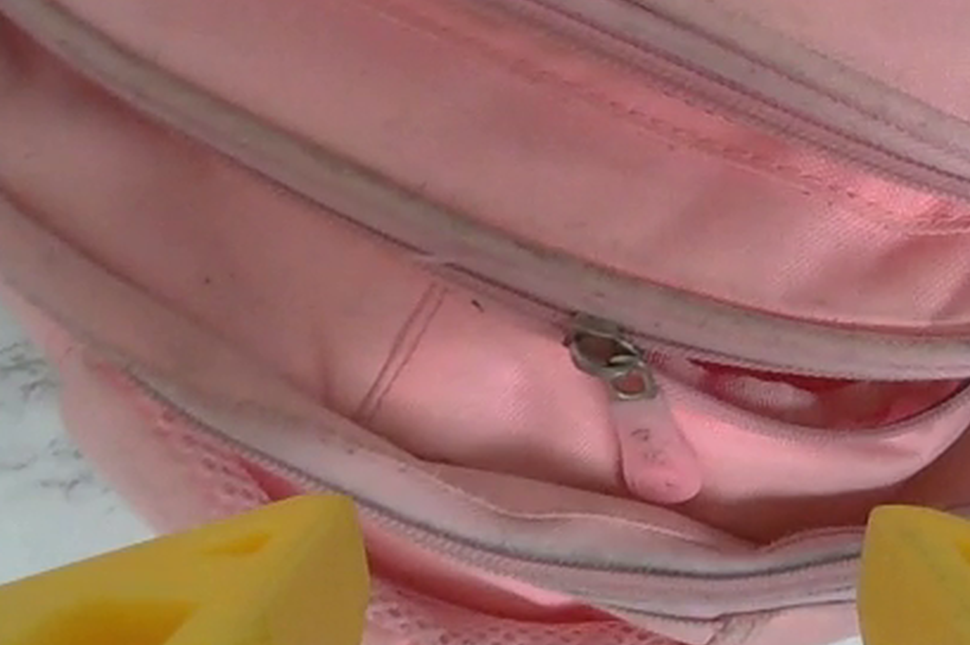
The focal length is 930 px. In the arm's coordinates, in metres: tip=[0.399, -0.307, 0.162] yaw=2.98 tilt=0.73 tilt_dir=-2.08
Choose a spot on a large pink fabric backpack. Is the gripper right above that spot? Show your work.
Large pink fabric backpack: pixel (565, 131)
Spot straight below the gripper: (519, 509)
Error right in the picture ≈ 0.003 m
Error up in the picture ≈ 0.057 m
Picture right, in the arm's axes = (cos(yaw), sin(yaw)) = (cos(2.98), sin(2.98)) = (-0.987, 0.161)
Picture up, in the arm's axes = (-sin(yaw), cos(yaw)) = (-0.161, -0.987)
Move = error right × picture right + error up × picture up = 0.003 × (-0.987, 0.161) + 0.057 × (-0.161, -0.987) = (-0.012, -0.056) m
New position = tip + move = (0.399, -0.307) + (-0.012, -0.056) = (0.387, -0.363) m
Length of the move = √((-0.012)² + (-0.056)²) = 0.057 m
Lined up (within 0.02 m)? 0.057 ≥ 0.02, so no
